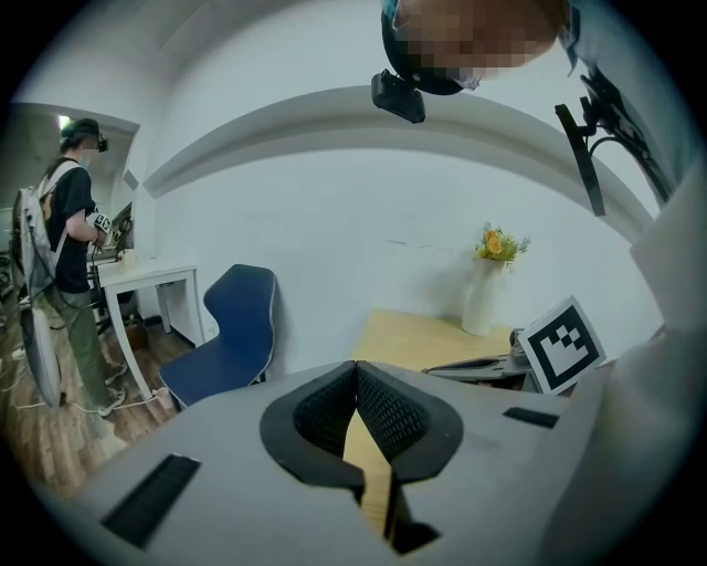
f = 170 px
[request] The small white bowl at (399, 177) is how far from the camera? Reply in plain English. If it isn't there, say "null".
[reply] null
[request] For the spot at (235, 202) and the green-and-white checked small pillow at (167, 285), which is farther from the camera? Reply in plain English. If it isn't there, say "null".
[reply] null
